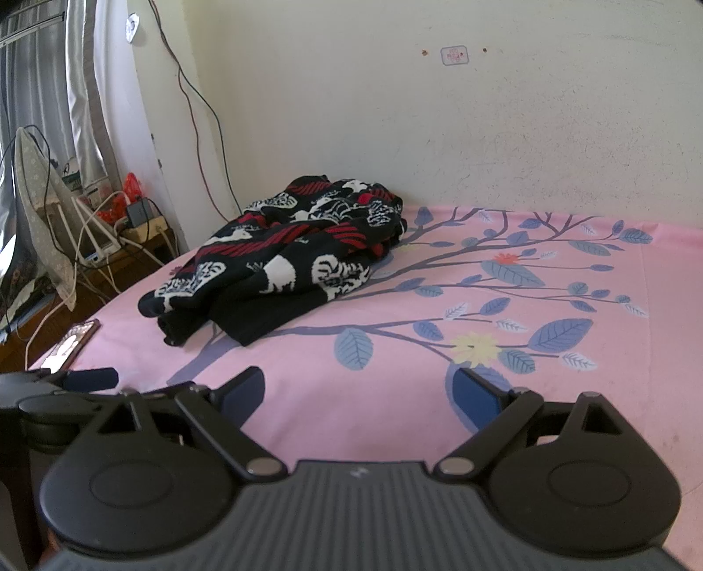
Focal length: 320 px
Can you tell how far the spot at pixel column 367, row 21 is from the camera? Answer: ~35.8 centimetres
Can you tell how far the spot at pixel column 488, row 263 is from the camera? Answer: ~30.8 centimetres
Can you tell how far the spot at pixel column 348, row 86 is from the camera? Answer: ~44.0 centimetres
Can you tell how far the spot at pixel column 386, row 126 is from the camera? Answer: ~44.4 centimetres
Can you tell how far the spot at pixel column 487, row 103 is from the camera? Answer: ~34.3 centimetres
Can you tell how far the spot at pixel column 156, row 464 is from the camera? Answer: ~4.9 centimetres
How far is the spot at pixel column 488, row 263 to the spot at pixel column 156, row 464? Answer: ~31.5 centimetres
